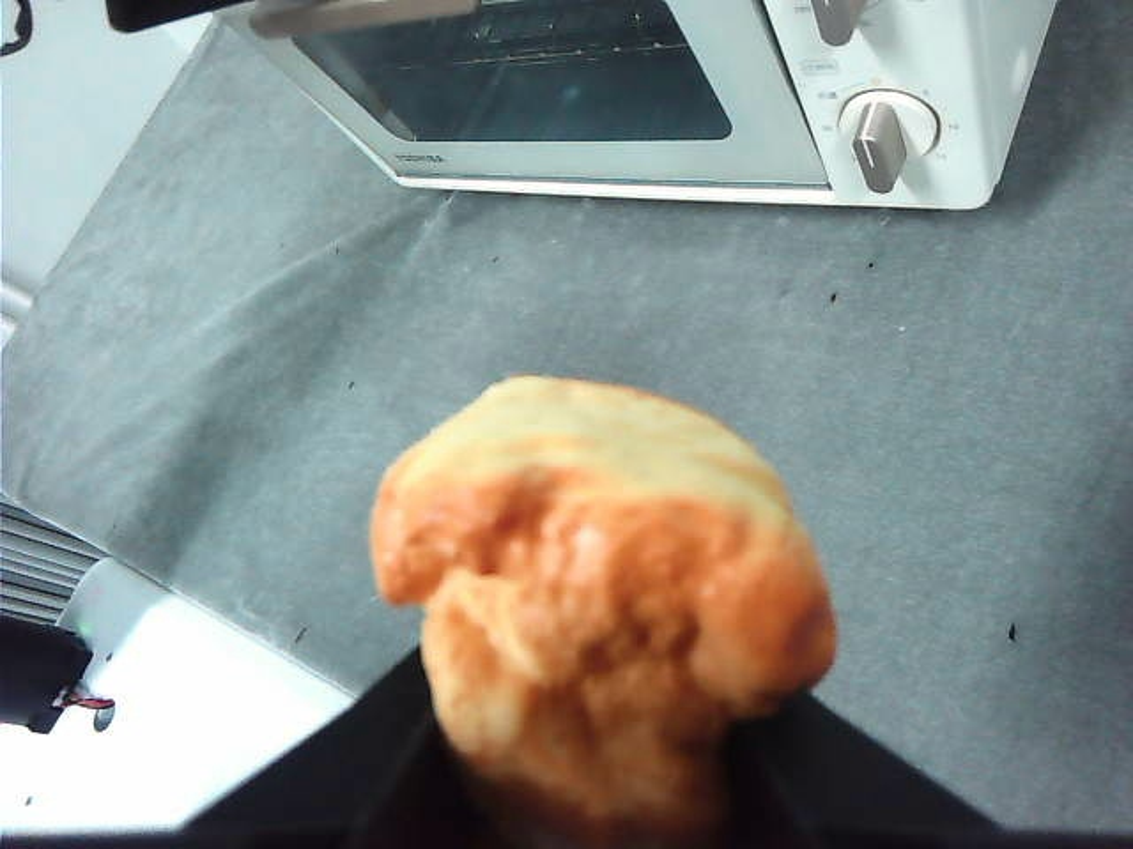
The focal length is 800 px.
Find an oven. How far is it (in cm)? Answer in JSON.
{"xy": [709, 91], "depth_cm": 33.6}
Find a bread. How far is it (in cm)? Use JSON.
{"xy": [593, 573], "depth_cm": 7.3}
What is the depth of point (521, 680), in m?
0.074
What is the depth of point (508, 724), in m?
0.075
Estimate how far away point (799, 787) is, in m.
0.071
